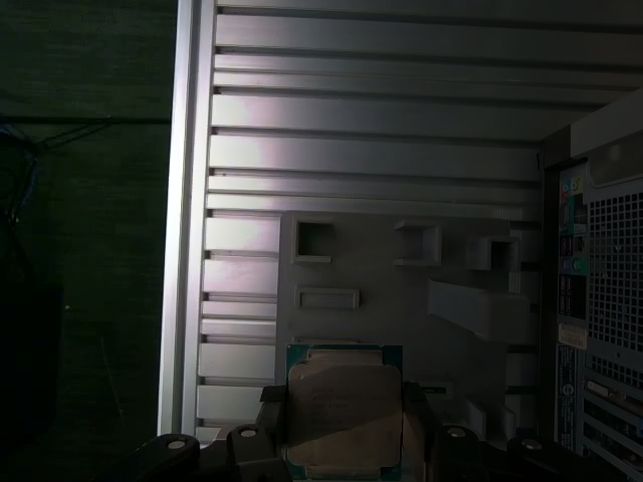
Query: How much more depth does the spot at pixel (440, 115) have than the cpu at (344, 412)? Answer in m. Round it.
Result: 0.24 metres.
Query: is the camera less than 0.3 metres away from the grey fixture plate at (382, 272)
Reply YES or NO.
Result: NO.
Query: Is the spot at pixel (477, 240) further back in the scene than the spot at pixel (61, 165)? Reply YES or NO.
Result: NO.
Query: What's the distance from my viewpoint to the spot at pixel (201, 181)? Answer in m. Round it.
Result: 0.38 metres.
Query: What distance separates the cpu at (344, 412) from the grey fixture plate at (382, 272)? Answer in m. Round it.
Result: 0.24 metres.
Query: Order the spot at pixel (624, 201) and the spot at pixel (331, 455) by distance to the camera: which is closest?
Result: The spot at pixel (331, 455).
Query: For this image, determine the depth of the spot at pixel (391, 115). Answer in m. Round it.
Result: 0.39 metres.
